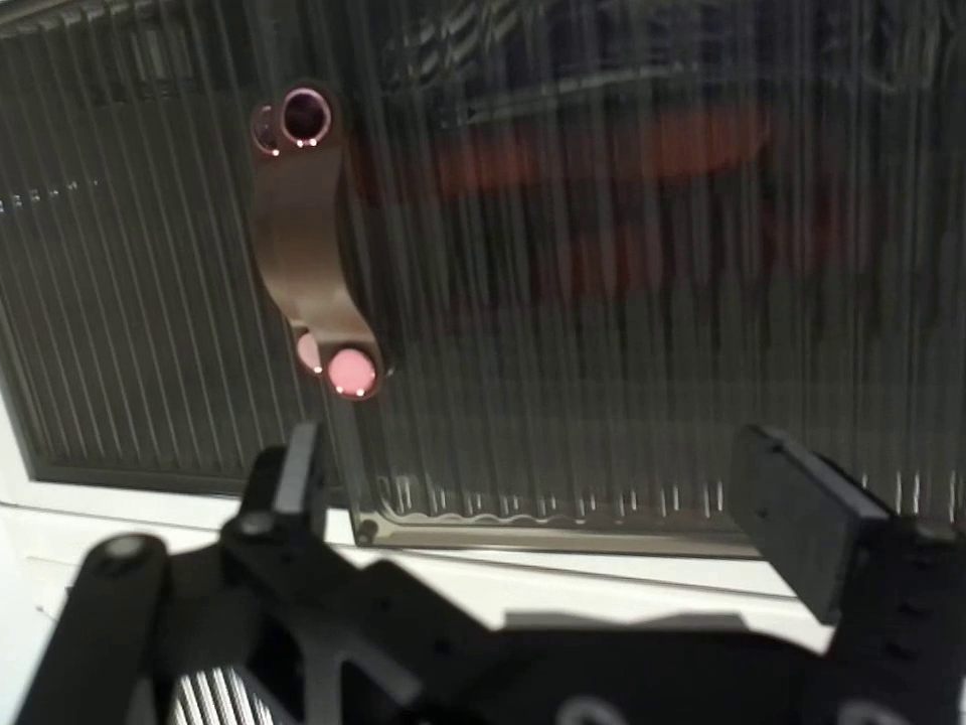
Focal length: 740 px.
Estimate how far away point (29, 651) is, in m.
0.397
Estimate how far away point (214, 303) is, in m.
0.285
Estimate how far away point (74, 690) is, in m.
0.082
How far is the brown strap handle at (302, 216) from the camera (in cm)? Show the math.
Actual span ≈ 10.1 cm
Endpoints: (282, 92), (331, 389)
Span in pixels = √((331 − 282)² + (389 − 92)²) = 301 px
Depth = focal length × actual span ÷ span in pixels = 740 × 10.1 ÷ 301 = 24.8 cm
